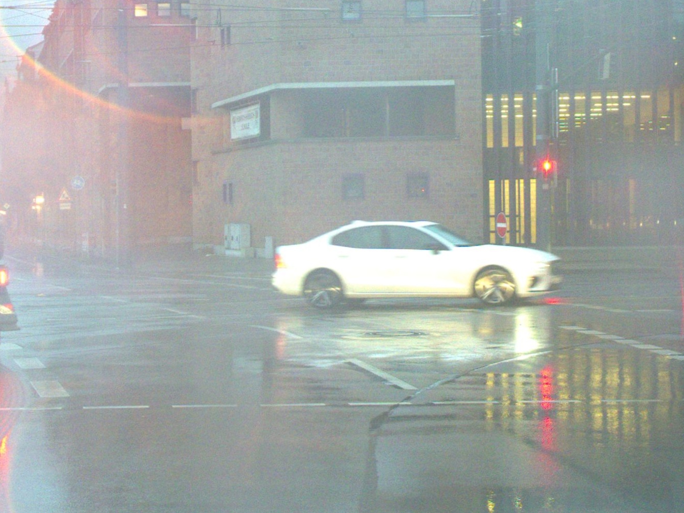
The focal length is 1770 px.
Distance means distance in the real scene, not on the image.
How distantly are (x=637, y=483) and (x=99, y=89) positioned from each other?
86.7ft

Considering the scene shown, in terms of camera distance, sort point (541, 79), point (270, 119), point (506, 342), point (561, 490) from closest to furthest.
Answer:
point (561, 490) < point (506, 342) < point (541, 79) < point (270, 119)

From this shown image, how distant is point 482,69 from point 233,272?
126 feet

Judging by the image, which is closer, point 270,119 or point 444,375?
point 444,375

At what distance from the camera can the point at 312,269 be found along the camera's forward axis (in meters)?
29.4

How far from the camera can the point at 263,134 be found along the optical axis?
236 feet

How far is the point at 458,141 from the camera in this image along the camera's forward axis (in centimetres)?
6647

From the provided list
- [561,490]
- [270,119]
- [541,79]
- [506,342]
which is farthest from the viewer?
[270,119]

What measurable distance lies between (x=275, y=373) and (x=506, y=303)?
4.08 meters

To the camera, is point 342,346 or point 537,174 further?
point 537,174

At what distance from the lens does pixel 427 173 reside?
2622 inches

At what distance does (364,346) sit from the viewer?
28983 mm

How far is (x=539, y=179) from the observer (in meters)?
66.4

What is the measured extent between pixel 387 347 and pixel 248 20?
47.0 metres

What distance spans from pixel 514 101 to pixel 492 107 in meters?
0.98

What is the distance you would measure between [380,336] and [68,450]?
10444 mm

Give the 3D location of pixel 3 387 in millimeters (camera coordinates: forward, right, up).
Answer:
(18733, -3602, -1388)

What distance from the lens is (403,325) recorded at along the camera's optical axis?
2872 cm

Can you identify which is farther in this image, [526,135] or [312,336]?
[526,135]

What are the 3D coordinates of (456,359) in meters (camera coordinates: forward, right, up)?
(28.52, 1.83, -1.64)

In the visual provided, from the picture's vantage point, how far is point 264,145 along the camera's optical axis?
232 feet

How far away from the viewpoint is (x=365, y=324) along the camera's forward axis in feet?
95.2

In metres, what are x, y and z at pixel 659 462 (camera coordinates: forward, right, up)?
(42.65, 7.60, -4.89)
